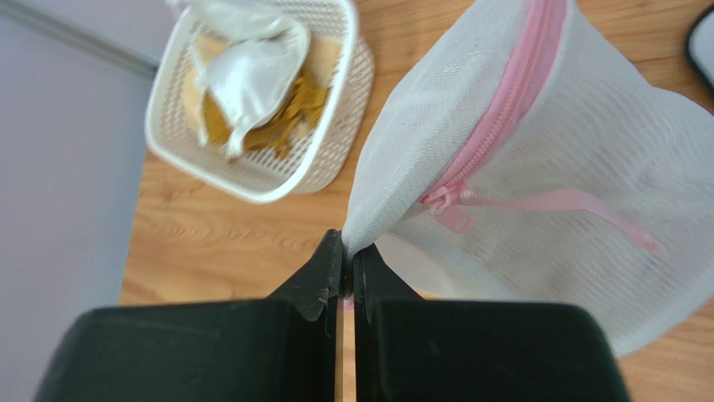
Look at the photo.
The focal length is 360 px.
[request] Which of pixel (305, 20) or the bag located at (553, 150) is the shorter distance from the camera? Format: JSON
[reply] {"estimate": "bag located at (553, 150)"}
[request] If I'm looking through this camera, how far away is pixel (553, 274) (m)? Format: JSON
[reply] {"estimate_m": 0.175}
[request] For pixel (257, 103) and pixel (341, 105), how much farther from the camera is the first (m)? Format: JSON
[reply] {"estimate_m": 0.074}
[request] How far back from the lens is pixel (308, 59) (m)? Format: JSON
[reply] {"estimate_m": 0.477}
